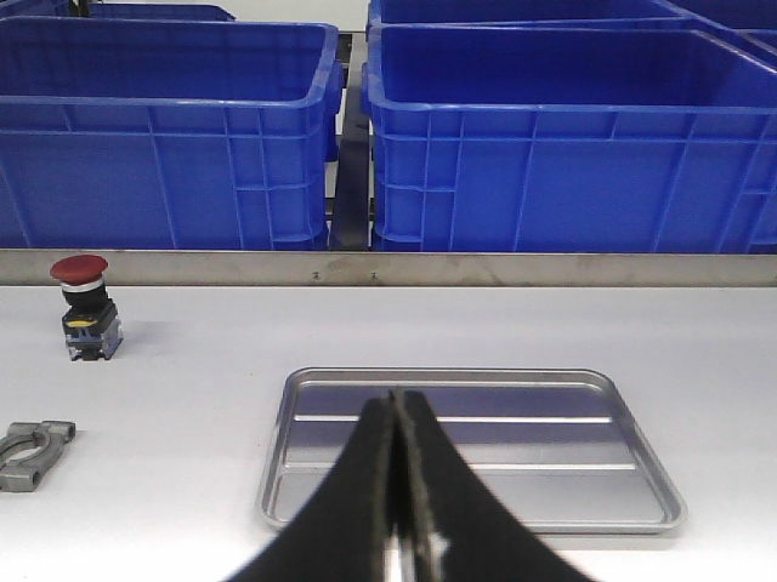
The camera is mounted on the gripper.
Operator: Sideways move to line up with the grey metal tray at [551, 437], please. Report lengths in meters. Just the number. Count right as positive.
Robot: 0.104
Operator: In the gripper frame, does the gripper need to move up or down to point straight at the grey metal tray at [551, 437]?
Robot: down
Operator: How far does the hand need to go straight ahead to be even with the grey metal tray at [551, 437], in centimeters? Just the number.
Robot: 23.4
